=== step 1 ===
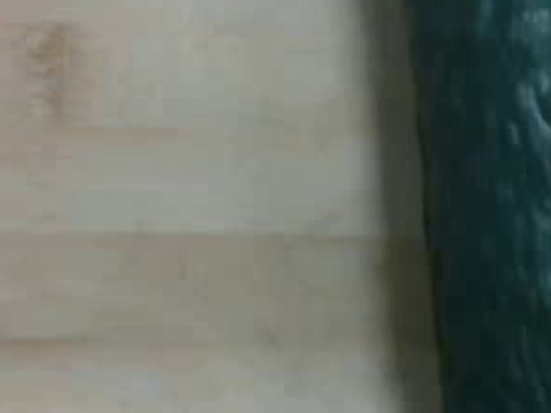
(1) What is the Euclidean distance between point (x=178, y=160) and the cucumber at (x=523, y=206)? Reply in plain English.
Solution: About 3.2 inches, straight-line.
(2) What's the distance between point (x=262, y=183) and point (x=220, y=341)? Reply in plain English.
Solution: Straight line: 1.4 inches.
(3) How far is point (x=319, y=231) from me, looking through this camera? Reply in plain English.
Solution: Point (x=319, y=231) sits about 9.9 inches away.
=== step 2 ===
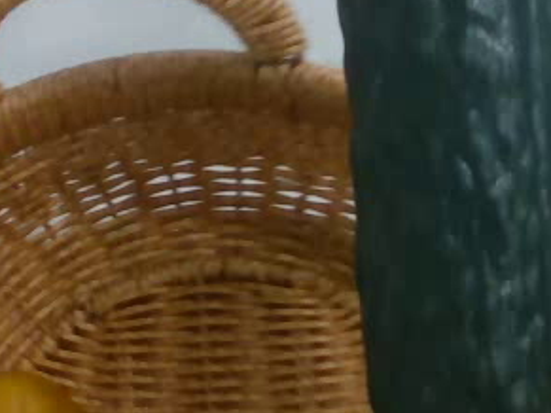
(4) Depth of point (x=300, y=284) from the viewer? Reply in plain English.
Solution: Looks like 14.6 inches.
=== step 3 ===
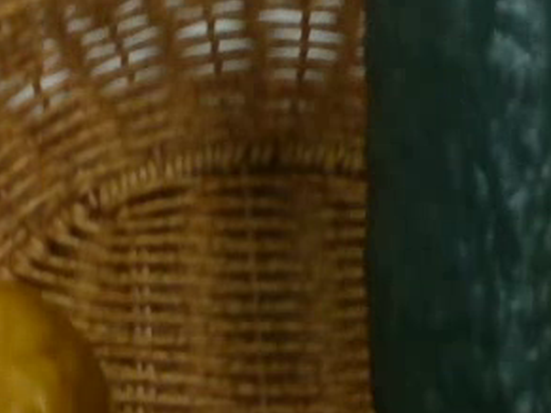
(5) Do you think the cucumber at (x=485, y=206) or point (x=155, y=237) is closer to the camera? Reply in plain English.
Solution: The cucumber at (x=485, y=206) is nearer the lens.
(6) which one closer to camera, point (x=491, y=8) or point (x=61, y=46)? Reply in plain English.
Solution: That's point (x=491, y=8).
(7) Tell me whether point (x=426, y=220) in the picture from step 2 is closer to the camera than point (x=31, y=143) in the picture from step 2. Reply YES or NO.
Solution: YES
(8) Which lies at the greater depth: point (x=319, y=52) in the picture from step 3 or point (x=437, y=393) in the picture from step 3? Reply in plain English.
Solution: Point (x=319, y=52) in the picture from step 3 is more distant.
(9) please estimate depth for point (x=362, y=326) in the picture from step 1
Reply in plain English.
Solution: 9.7 inches.
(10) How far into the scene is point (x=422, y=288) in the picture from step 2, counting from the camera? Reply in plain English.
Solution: About 5.5 inches from the camera.
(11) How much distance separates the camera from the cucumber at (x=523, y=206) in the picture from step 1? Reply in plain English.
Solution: About 8.3 inches from the camera.
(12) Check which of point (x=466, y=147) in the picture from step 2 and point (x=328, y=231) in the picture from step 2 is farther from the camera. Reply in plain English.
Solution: I'd go with point (x=328, y=231) in the picture from step 2.
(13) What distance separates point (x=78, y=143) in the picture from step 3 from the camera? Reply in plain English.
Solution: The depth is 11.0 inches.
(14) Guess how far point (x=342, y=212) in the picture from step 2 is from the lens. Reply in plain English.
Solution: 14.1 inches.
